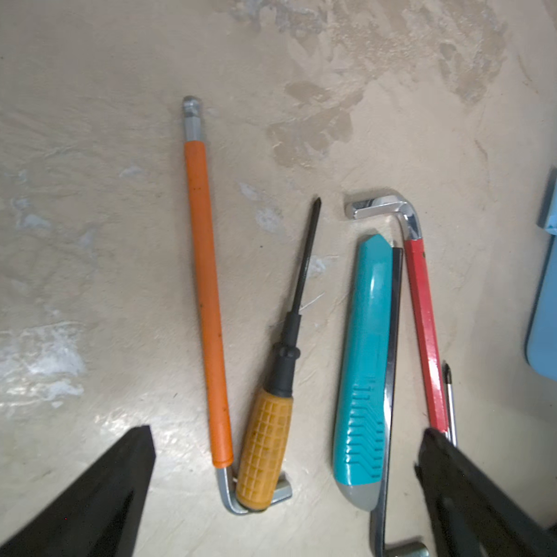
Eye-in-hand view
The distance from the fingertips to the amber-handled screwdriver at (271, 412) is 71 mm.
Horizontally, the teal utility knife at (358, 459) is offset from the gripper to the right.
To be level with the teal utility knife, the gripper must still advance 56 mm.
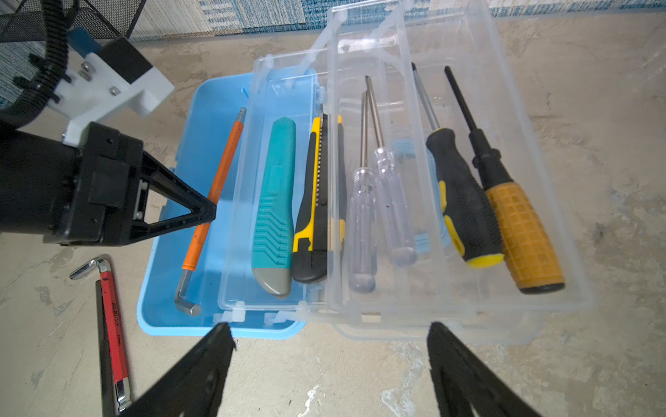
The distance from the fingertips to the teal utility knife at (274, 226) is 110 mm.
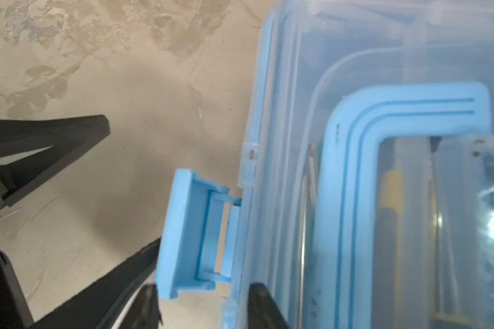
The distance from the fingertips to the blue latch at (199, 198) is 64 mm.
